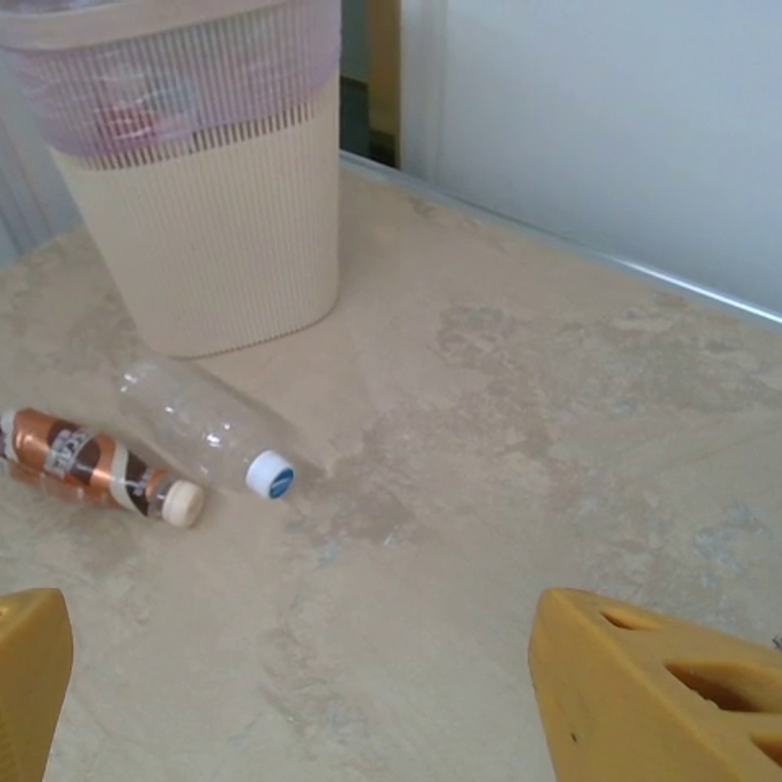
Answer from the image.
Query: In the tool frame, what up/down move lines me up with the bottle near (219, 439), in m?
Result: You'd move 0.173 m down.
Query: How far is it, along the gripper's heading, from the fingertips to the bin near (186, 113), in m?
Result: Close to 0.388 m.
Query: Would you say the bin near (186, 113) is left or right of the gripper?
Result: Going by the photo, left.
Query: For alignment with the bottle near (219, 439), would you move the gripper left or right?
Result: left
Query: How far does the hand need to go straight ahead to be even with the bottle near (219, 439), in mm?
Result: Close to 334 mm.
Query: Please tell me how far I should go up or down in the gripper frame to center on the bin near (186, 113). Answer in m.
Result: It's 0.044 m up in the gripper's frame.
